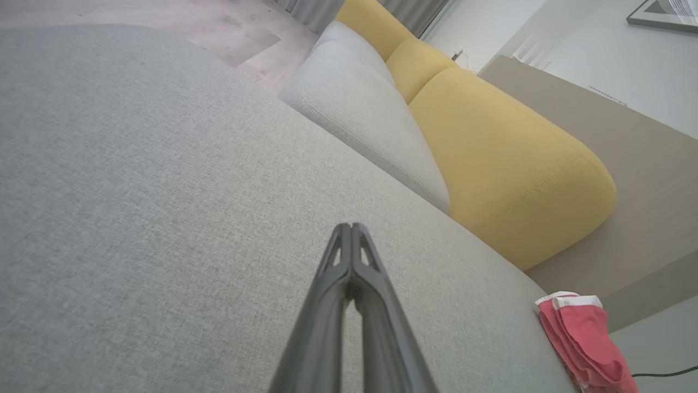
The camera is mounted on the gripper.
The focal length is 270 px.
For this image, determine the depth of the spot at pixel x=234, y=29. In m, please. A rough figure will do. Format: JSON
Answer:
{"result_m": 1.59}
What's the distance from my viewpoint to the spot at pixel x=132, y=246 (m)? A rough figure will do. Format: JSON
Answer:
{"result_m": 0.16}
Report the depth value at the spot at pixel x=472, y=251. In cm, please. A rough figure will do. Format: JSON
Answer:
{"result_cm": 48}
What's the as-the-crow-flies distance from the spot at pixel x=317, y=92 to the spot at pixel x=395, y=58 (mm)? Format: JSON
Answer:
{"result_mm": 2071}
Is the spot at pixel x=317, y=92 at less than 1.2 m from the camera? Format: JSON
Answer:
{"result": true}
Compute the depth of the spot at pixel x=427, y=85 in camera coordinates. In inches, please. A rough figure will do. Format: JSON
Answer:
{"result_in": 60}
